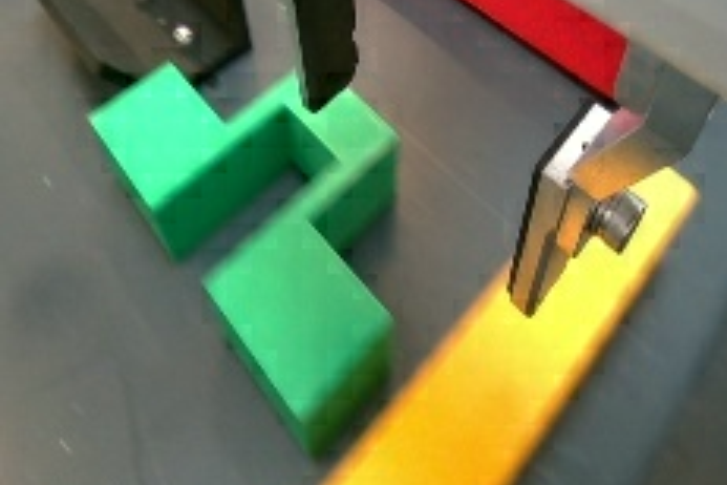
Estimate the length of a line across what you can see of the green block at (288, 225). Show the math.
Physical span ≈ 9.6 cm
Opposite edges: (205, 283), (395, 153)
Span in the image = √((395 - 205)² + (283 - 153)²) = 230 px
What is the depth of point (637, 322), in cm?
22.1
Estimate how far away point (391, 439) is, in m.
0.159
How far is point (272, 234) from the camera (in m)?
0.202
